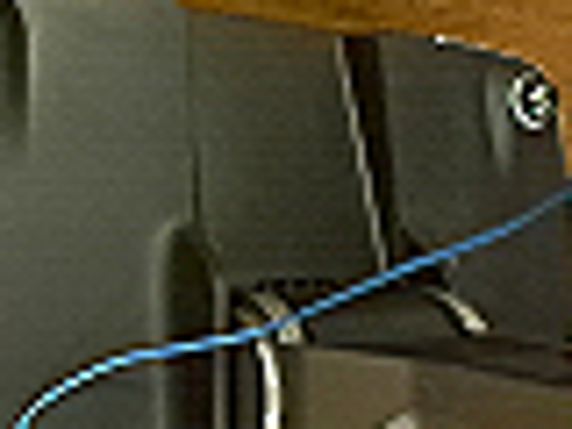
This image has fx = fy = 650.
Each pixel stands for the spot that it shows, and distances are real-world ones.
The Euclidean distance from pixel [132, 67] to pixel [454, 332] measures 12 inches.
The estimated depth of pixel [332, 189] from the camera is 23 inches.
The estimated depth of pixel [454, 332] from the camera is 18 inches.
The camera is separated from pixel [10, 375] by 15 inches.
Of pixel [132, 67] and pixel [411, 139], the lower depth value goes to pixel [132, 67].
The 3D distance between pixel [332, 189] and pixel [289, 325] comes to 8 inches.
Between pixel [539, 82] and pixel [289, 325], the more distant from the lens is pixel [539, 82].
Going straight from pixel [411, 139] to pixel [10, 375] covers 15 inches.
